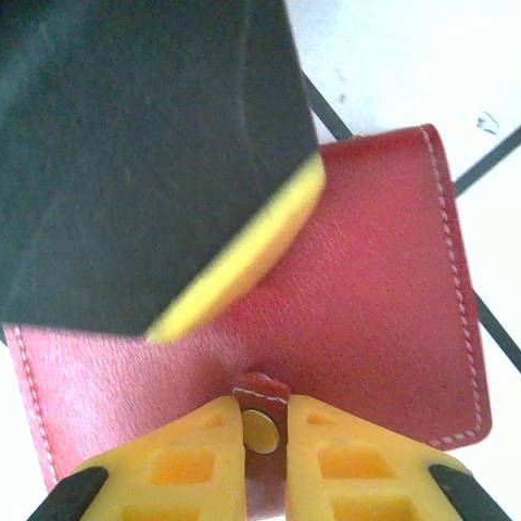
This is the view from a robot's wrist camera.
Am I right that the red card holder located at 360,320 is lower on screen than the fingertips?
no
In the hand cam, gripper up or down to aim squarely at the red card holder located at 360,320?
up
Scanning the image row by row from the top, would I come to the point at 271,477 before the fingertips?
no
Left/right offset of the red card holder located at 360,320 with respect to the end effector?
22 mm to the right
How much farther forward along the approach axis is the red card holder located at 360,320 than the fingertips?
14 mm
